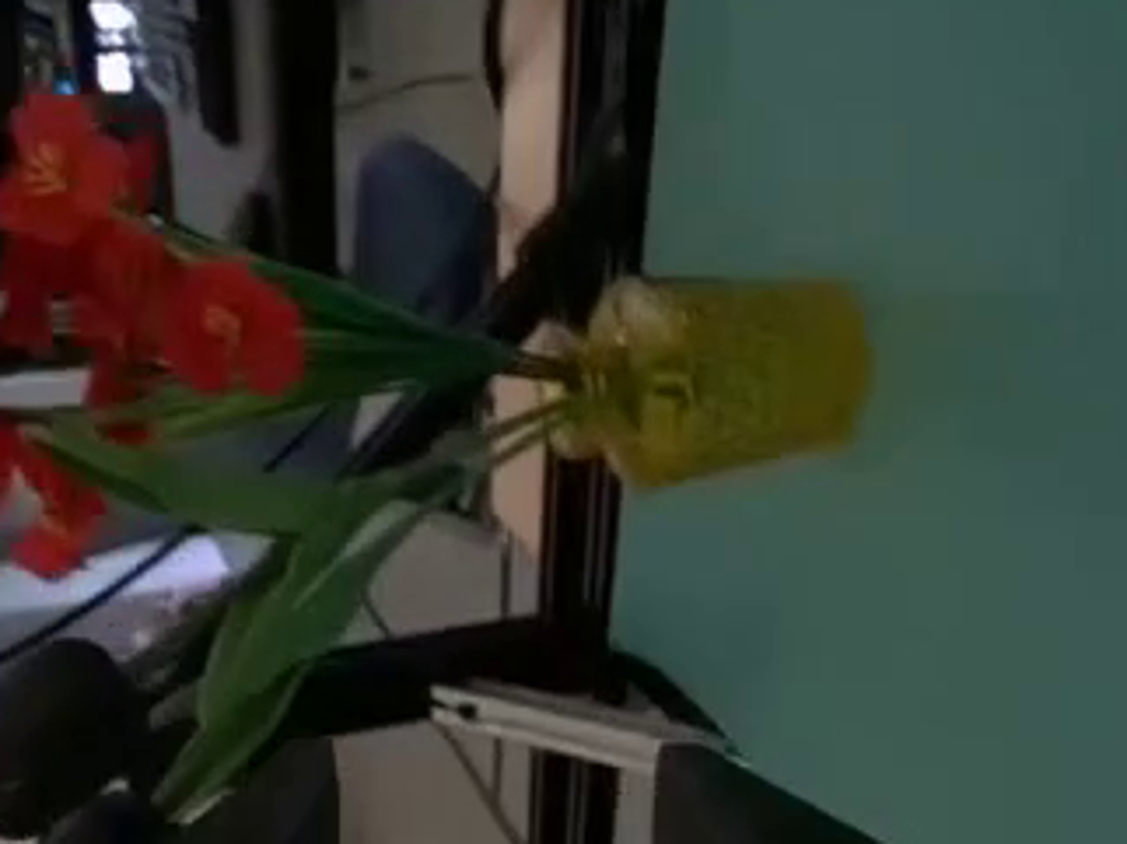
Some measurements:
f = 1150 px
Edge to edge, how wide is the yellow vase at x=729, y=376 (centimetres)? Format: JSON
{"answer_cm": 6.3}

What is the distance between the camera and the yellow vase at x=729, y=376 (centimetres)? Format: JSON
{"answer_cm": 35.8}

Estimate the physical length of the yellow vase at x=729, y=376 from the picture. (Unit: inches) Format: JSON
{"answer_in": 3.8}

